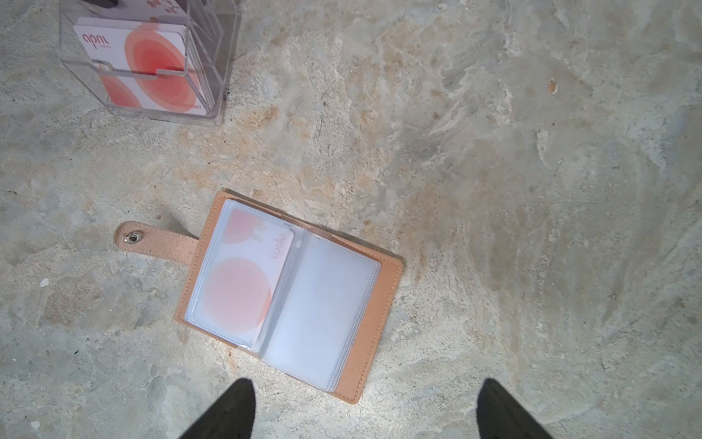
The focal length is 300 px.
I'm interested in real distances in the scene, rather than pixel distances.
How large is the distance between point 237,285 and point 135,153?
145mm

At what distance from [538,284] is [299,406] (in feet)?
0.653

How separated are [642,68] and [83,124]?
466 mm

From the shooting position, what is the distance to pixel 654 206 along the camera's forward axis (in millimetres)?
207

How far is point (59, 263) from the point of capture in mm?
271

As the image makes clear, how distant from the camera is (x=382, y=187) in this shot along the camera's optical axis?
0.236 metres

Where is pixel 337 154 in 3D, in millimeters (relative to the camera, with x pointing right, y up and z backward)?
(-11, 49, -244)

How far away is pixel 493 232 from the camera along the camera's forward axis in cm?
22.1

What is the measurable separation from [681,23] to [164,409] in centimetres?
48.8

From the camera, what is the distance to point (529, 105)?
22.6 cm

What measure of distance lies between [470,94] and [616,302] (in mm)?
178

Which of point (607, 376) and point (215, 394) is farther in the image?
point (215, 394)

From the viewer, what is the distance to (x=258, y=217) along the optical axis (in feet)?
0.795

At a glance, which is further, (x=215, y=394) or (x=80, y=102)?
(x=80, y=102)

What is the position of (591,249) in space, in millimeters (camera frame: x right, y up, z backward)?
(176, -21, -211)

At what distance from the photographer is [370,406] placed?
223mm

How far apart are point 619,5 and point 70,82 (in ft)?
1.544

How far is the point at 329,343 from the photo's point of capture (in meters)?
0.228

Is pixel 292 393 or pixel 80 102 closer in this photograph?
pixel 292 393

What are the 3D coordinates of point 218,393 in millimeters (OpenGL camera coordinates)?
(-104, -129, -240)

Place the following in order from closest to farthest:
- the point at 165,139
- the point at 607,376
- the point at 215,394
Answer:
the point at 607,376 < the point at 215,394 < the point at 165,139

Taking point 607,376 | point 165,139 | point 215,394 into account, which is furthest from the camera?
point 165,139

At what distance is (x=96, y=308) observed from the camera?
0.262 m
